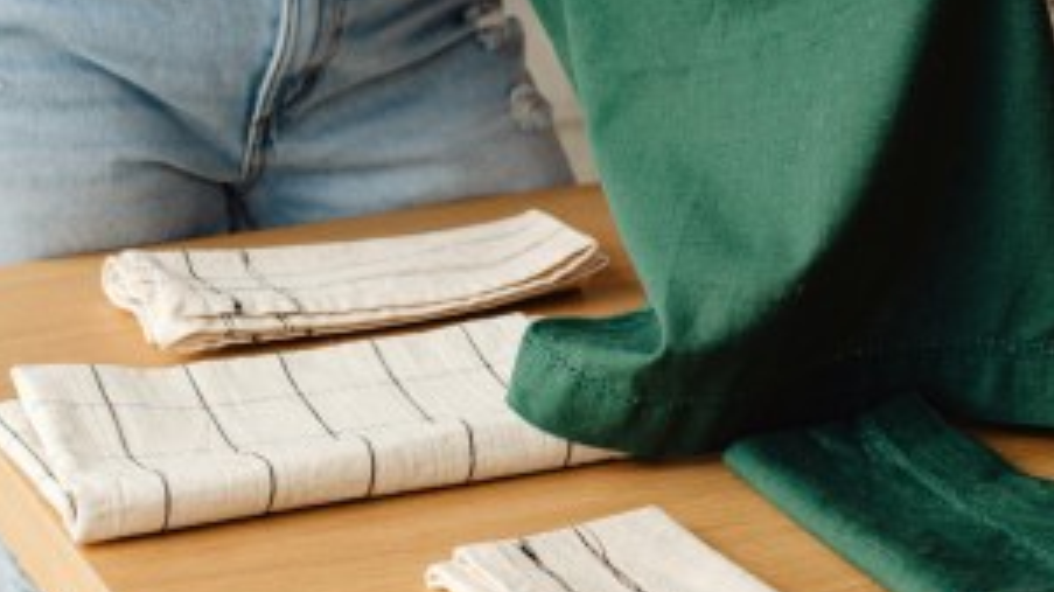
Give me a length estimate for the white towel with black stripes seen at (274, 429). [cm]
32.9 centimeters

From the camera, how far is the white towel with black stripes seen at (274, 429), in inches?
98.8 inches

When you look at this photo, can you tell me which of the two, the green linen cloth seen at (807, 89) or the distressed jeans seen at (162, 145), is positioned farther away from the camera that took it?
The distressed jeans

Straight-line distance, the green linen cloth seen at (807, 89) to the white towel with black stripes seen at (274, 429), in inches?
13.3 inches

